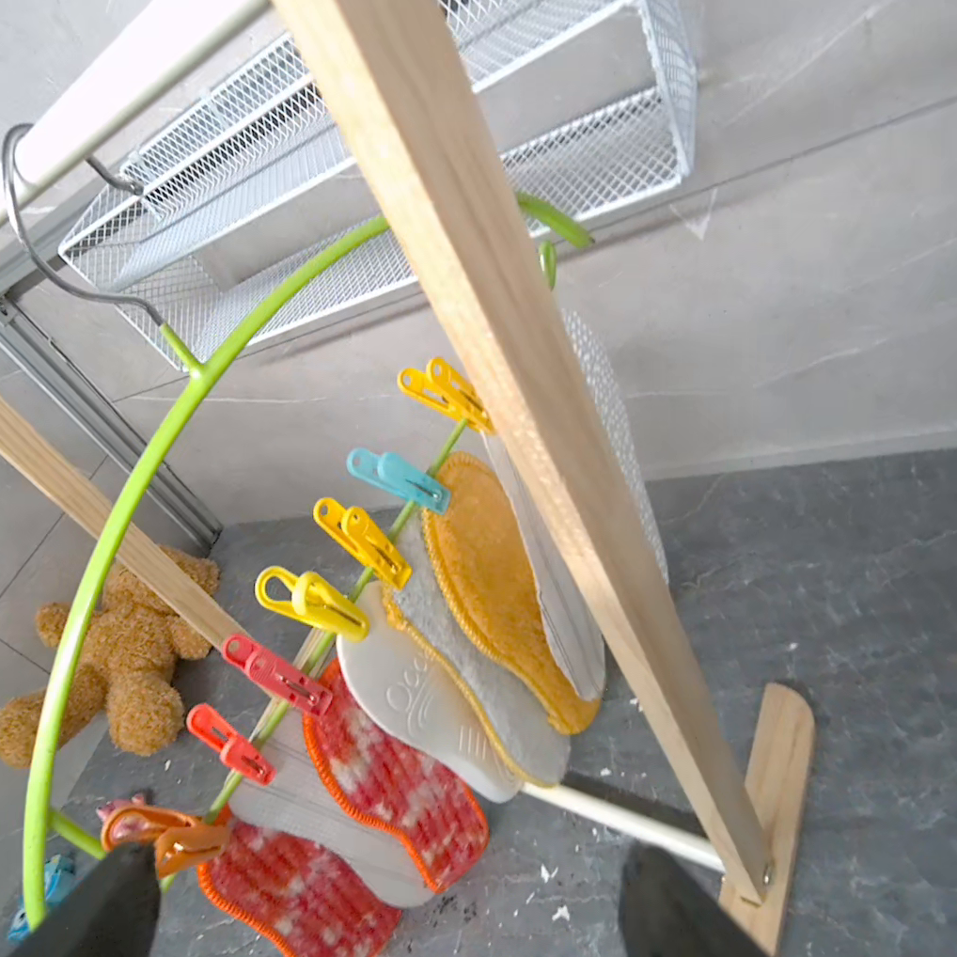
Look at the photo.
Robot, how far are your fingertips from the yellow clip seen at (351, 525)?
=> 19.5 cm.
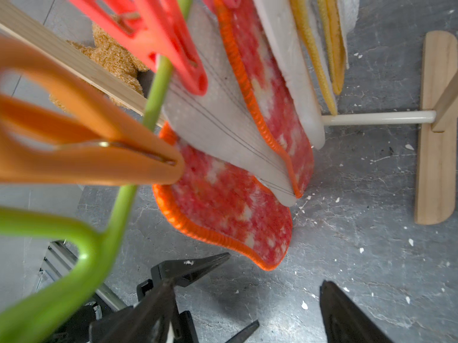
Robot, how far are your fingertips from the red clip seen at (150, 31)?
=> 11.0 cm.
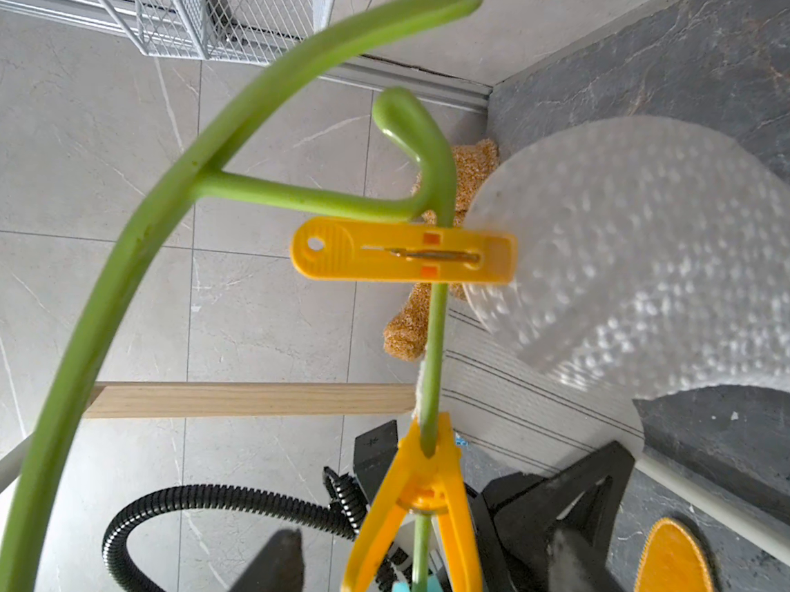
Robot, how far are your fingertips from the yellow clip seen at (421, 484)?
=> 3.0 cm.
